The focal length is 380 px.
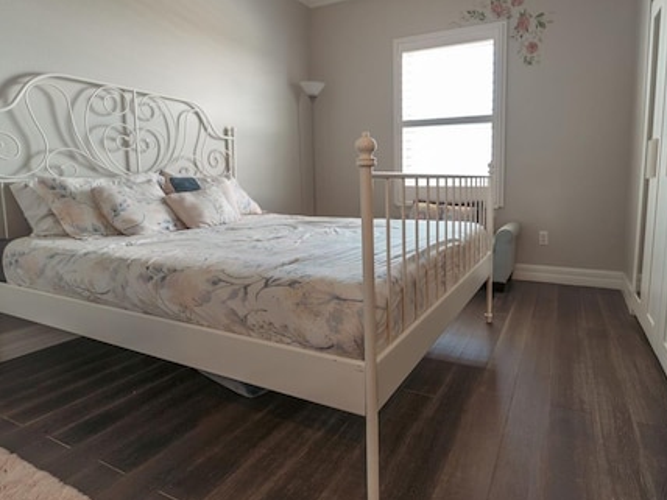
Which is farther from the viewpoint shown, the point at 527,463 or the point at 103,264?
the point at 103,264

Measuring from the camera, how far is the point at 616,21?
250cm

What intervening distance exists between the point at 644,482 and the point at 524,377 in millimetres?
631

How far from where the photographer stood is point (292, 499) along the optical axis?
48.1 inches

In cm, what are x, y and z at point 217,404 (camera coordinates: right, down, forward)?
(-46, 63, 174)

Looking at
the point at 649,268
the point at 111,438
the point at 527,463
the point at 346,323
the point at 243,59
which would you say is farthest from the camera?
the point at 243,59

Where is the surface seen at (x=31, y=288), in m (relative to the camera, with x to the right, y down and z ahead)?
(-1.33, 0.16, 1.96)

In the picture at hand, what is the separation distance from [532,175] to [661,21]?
1.41 meters

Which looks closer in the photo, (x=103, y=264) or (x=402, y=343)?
(x=402, y=343)

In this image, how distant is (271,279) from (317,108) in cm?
328

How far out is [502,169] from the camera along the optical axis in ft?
10.3

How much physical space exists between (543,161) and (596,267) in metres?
0.97

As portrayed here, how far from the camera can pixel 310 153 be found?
4.13m

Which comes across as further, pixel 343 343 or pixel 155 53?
pixel 155 53

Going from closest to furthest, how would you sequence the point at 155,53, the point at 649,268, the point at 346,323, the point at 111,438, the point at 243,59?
the point at 346,323, the point at 111,438, the point at 649,268, the point at 155,53, the point at 243,59

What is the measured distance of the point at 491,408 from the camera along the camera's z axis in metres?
1.54

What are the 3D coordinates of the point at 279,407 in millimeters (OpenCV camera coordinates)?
(-200, 636, 1683)

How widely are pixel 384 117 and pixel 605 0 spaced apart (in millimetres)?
2022

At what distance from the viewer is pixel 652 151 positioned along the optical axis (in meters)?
1.82

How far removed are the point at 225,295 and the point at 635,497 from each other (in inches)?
53.6

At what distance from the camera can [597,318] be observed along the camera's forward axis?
229 cm

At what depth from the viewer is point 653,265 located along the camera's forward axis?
1.78 m

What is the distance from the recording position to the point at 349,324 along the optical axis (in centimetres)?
105
